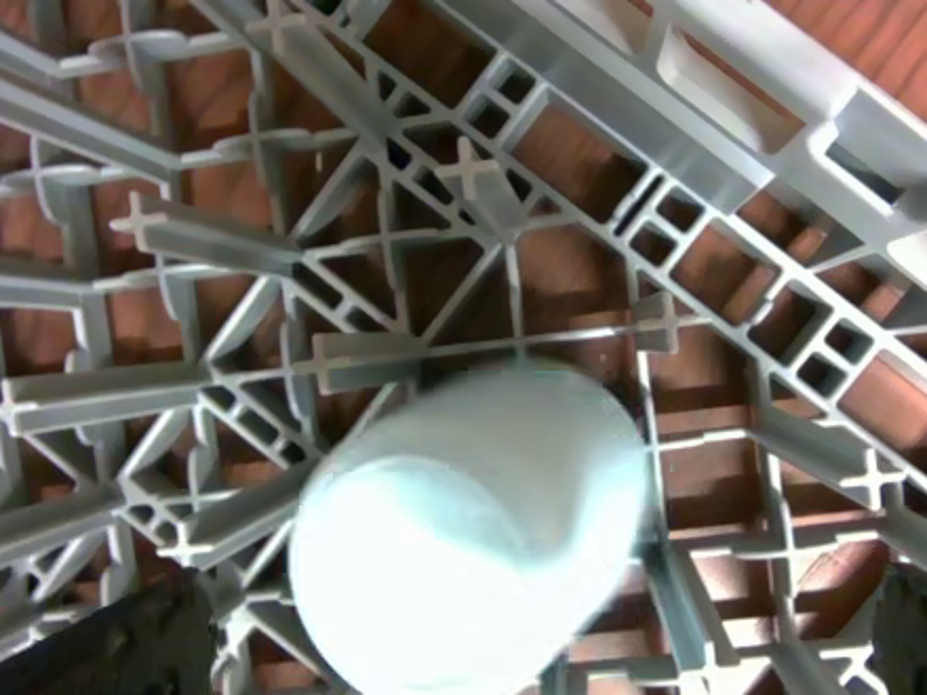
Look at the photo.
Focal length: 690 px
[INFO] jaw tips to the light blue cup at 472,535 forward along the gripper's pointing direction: 2.7 cm
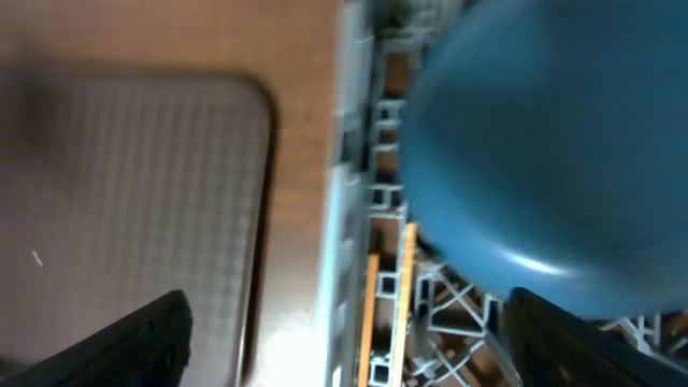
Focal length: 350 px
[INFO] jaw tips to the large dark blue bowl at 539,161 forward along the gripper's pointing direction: 8.9 cm
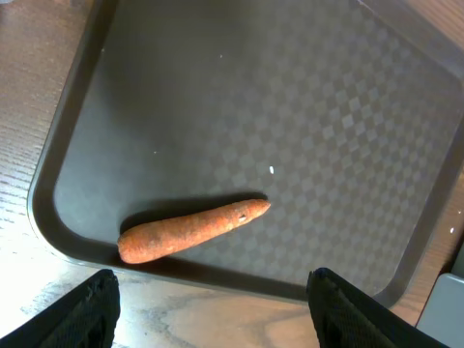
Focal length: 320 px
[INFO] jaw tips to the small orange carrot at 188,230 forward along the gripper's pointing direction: 12.7 cm
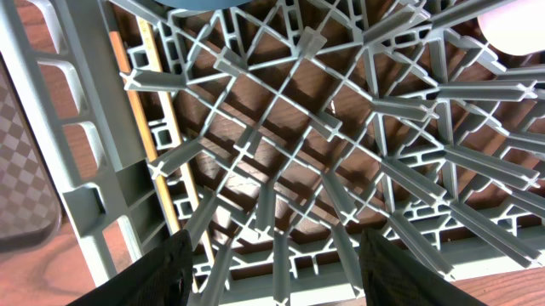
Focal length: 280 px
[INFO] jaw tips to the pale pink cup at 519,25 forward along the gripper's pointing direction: 13.4 cm
